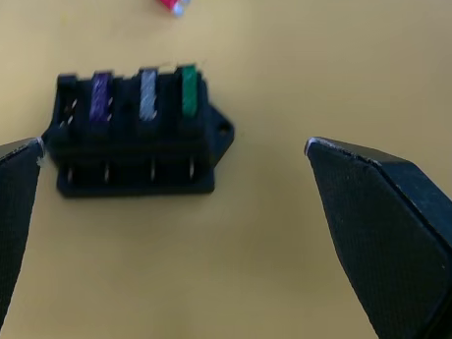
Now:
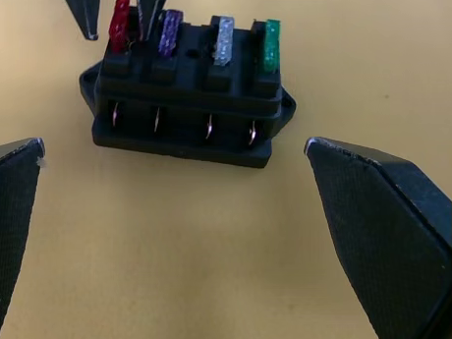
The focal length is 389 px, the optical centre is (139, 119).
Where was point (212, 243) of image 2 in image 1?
[172, 264]
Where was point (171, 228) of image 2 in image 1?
[136, 253]
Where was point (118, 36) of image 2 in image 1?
moved
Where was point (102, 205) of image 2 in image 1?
[75, 237]
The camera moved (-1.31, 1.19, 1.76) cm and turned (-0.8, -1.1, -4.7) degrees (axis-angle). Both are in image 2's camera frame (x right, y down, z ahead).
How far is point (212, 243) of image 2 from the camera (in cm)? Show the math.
In image 1: (172, 264)
Lens distortion: small
Without the rotation = (172, 264) rotated by (0.8, 1.1, 4.7) degrees = (168, 261)
Parallax in x = 168 - 212 = -44 px
Pixels from centre = 168 - 139 = 29 px
Depth = (focal length * move right - pixels from centre * move ahead) / parallax = (389 * (-1.31) - 29 * 1.76) / (-44) = (-509.59 - 51.04) / (-44) = -560.63 / (-44) = 12.7 cm
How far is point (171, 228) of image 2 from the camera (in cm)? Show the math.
In image 1: (136, 253)
Lens distortion: small
Without the rotation = (136, 253) rotated by (0.8, 1.1, 4.7) degrees = (133, 247)
Parallax in x = 133 - 171 = -38 px
Pixels from centre = 133 - 139 = -6 px
Depth = (focal length * move right - pixels from centre * move ahead) / parallax = (389 * (-1.31) - (-6) * 1.76) / (-38) = (-509.59 - (-10.56)) / (-38) = -499.03 / (-38) = 13.1 cm
